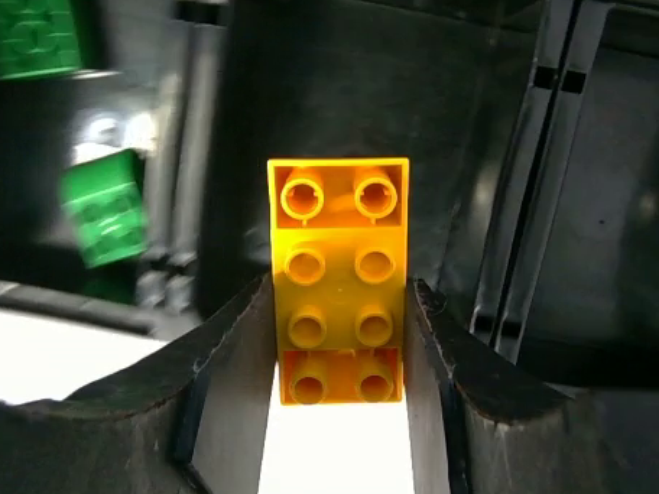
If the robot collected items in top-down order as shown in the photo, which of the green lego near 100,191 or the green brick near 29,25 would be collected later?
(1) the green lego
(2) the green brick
(1) the green lego
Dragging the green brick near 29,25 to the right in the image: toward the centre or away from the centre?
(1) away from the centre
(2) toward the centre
(2) toward the centre
